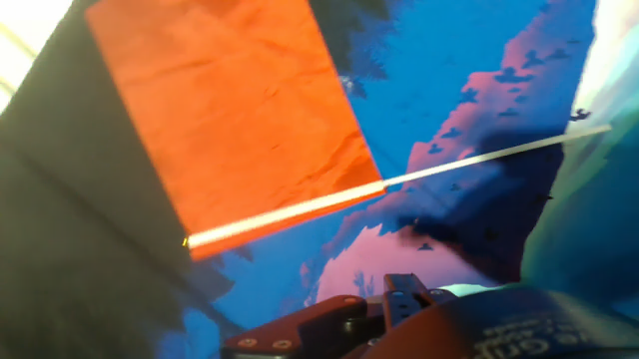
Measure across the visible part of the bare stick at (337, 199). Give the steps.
Actual span ~ 39.7 cm
Edges: (186, 243), (601, 124)
Apparent span = sqrt((601 - 186)**2 + (243 - 124)**2) = 432 px
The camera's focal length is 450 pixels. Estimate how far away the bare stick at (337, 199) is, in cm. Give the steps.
Distance = focal length * actual span / apparent span = 450 * 39.7 / 432 = 41.4 cm
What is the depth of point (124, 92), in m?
0.437
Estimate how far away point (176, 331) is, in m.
0.468
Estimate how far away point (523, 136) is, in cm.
39.8
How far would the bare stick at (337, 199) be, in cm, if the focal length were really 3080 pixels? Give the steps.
Distance = focal length * actual span / apparent span = 3080 * 39.7 / 432 = 283.0 cm
